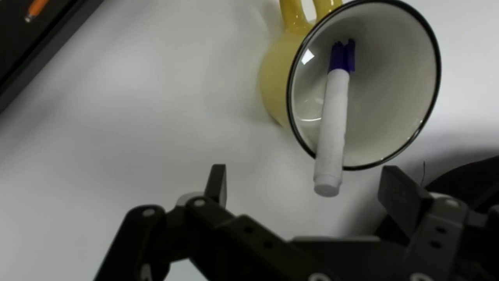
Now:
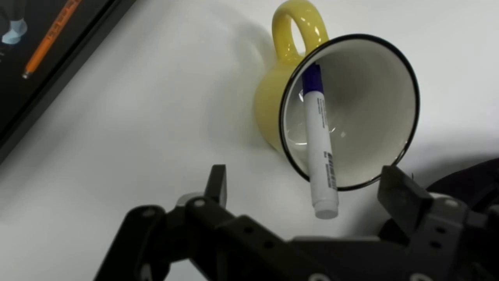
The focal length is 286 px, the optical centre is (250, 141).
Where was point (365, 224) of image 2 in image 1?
[368, 212]
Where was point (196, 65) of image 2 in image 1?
[201, 28]
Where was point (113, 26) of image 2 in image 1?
out of view
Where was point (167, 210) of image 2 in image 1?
on the gripper
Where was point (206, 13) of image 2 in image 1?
out of view
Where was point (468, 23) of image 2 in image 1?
out of view
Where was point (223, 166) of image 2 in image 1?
on the gripper
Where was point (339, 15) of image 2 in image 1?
out of view
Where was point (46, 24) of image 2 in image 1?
out of view
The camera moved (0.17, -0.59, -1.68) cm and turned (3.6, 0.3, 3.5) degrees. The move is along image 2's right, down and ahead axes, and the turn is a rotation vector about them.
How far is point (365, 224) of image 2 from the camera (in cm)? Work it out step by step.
In image 1: (368, 212)
Lens distortion: small
Corrected for the turn = (368, 212) rotated by (-3.6, -0.3, -3.5) degrees = (373, 224)
Shift in x = 373 - 365 = 8 px, too small to triangulate
Depth ~ 30.6 cm
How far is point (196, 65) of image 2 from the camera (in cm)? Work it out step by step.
In image 1: (201, 28)
Lens distortion: small
Corrected for the turn = (201, 28) rotated by (-3.6, -0.3, -3.5) degrees = (194, 51)
Shift in y = 51 - 65 = -14 px
Pixels from centre = 51 - 141 = -90 px
Depth = (focal length * move down - pixels from centre * move ahead) / shift = (286 * (-0.59) - (-90) * (-1.68)) / (-14) = (-168.74 - 151.2) / (-14) = -319.94 / (-14) = 22.9 cm
